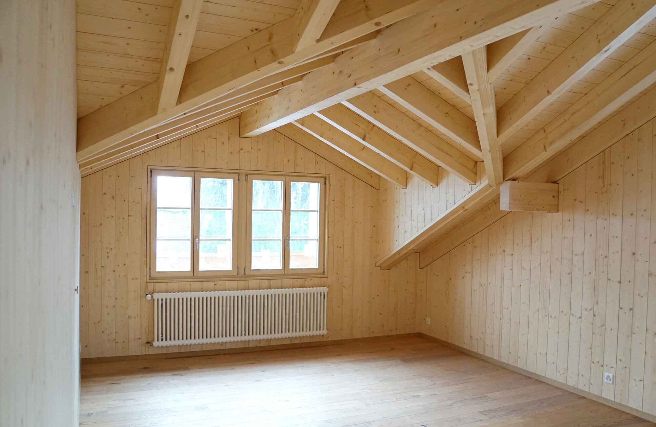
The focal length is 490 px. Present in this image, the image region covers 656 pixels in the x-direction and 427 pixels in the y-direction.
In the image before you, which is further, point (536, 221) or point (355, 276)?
point (355, 276)

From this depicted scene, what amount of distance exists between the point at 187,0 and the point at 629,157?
4060mm

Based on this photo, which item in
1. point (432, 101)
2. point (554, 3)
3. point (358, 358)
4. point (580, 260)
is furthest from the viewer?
point (358, 358)

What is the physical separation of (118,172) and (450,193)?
3.74 meters

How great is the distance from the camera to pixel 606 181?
4.60 metres

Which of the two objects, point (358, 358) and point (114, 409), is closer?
point (114, 409)

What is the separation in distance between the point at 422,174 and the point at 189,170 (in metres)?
2.76

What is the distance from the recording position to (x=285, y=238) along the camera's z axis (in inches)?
254

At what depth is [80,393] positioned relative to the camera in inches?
180

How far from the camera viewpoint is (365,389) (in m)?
4.91

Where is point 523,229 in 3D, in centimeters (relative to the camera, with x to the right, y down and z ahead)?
(216, 18, 545)

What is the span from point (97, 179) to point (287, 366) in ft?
9.88

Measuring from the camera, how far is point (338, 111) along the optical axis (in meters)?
5.02

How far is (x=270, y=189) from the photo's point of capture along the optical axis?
6.37 m

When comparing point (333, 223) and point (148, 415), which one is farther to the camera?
point (333, 223)

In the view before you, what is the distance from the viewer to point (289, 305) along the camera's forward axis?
20.9ft

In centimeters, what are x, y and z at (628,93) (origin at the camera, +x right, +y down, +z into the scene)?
(221, -88, 361)

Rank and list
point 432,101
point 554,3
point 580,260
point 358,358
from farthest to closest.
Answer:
point 358,358
point 580,260
point 432,101
point 554,3

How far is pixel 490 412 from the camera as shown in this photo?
4.35m

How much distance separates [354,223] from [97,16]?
16.1 ft

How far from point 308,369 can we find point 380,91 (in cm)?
313

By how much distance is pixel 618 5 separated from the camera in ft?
9.19

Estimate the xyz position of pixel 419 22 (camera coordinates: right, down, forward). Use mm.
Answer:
(529, -1100, 2840)
